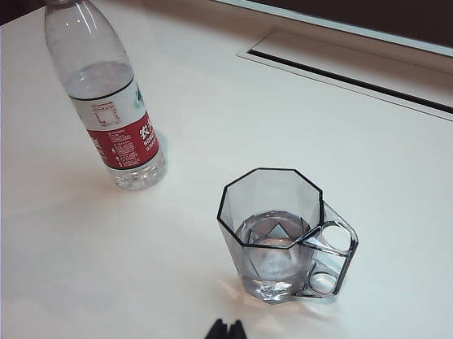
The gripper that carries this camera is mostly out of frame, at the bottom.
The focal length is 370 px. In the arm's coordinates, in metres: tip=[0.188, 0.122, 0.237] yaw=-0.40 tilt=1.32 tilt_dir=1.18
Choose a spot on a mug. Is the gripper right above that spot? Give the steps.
Mug: pixel (276, 235)
Where the gripper would land: below the picture
Error right in the picture ≈ 0.012 m
Error up in the picture ≈ 0.169 m
Picture right, in the arm's axes = (cos(yaw), sin(yaw)) = (cos(-0.40), sin(-0.40)) = (0.921, -0.389)
Picture up, in the arm's axes = (-sin(yaw), cos(yaw)) = (0.389, 0.921)
Move = error right * picture right + error up * picture up = 0.012 * (0.921, -0.389) + 0.169 * (0.389, 0.921) = (0.077, 0.151) m
Target = tip + move = (0.188, 0.122) + (0.077, 0.151) = (0.265, 0.273) m
Distance to move = sqrt(0.077^2 + 0.151^2) = 0.169 m
Lined up (within 0.02 m)? 0.169 >= 0.02, so no
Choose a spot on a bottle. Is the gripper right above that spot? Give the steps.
Bottle: pixel (106, 97)
Where the gripper would land: below the picture
Error right in the picture ≈ -0.140 m
Error up in the picture ≈ 0.250 m
Picture right, in the arm's axes = (cos(yaw), sin(yaw)) = (cos(-0.40), sin(-0.40)) = (0.921, -0.389)
Picture up, in the arm's axes = (-sin(yaw), cos(yaw)) = (0.389, 0.921)
Move = error right * picture right + error up * picture up = -0.140 * (0.921, -0.389) + 0.250 * (0.389, 0.921) = (-0.032, 0.285) m
Target = tip + move = (0.188, 0.122) + (-0.032, 0.285) = (0.156, 0.407) m
Distance to move = sqrt((-0.032)^2 + 0.285^2) = 0.287 m
Lined up (within 0.02 m)? 0.287 >= 0.02, so no
